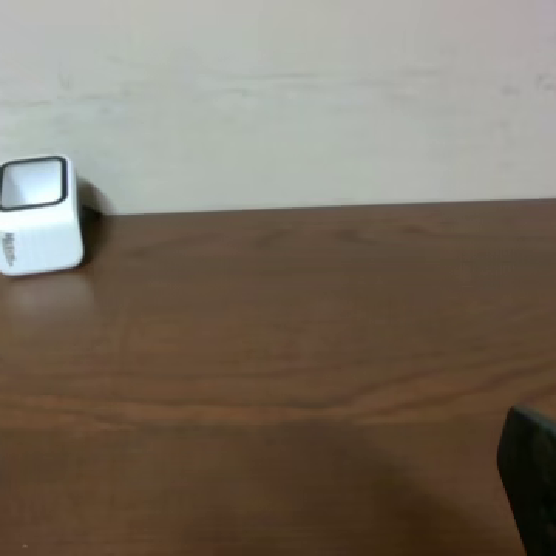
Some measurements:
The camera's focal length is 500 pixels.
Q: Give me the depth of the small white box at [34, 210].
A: 47.2 cm
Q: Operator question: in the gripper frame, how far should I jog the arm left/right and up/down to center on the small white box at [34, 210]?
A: 19.5 cm to the left, then 6.9 cm down
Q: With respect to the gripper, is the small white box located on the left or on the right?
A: Left
